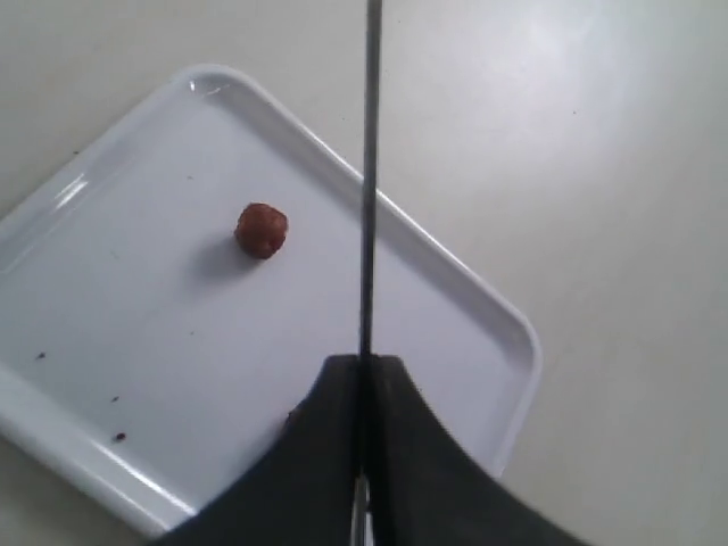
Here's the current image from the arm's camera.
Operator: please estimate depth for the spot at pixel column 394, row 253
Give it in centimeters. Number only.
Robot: 32.0
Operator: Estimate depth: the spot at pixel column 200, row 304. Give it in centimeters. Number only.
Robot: 26.6
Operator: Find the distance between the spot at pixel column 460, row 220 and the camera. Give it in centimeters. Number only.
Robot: 35.1
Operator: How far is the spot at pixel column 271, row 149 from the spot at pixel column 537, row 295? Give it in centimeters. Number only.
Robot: 19.0
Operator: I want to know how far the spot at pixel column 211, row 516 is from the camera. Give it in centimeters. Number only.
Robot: 6.3
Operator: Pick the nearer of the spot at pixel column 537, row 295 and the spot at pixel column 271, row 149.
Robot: spot at pixel column 271, row 149
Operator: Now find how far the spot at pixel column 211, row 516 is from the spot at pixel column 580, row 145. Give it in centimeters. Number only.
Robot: 41.3
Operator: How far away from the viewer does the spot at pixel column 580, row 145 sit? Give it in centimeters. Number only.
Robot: 41.9
